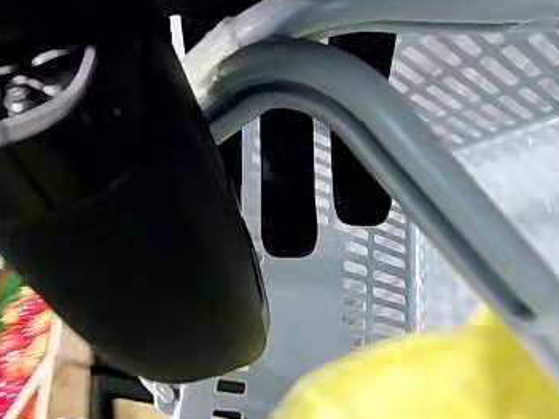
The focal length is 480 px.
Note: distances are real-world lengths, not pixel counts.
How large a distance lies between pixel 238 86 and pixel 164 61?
20 mm

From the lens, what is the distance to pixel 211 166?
0.067m

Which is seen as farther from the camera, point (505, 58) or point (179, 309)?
point (505, 58)

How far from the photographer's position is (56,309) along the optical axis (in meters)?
0.071

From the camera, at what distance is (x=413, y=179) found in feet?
0.255

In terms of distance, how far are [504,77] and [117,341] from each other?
0.318m

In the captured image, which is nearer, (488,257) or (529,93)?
(488,257)

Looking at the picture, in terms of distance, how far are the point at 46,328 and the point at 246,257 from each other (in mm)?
856

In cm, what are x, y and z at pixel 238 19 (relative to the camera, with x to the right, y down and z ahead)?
(-0.7, -3.1, 7.5)

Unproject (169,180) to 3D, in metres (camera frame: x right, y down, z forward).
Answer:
(-0.014, -0.004, 0.062)

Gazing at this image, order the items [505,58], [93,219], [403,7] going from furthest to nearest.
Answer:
[505,58] → [403,7] → [93,219]

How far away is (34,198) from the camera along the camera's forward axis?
0.055m

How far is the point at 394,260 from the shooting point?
1.226 ft

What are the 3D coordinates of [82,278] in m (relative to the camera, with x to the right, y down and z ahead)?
(-0.027, 0.009, 0.066)

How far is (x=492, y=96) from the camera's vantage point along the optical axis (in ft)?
1.096

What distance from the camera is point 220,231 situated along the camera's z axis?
0.233 feet

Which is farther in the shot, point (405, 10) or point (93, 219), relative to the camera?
point (405, 10)

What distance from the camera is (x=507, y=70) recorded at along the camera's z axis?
31.6 cm

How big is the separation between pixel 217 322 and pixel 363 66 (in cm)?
4.8

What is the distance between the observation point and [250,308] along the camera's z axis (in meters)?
0.085

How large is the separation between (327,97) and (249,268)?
3.1 cm

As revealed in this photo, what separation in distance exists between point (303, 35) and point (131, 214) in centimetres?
3.9

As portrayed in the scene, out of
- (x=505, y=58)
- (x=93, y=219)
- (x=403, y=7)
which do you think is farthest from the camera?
(x=505, y=58)
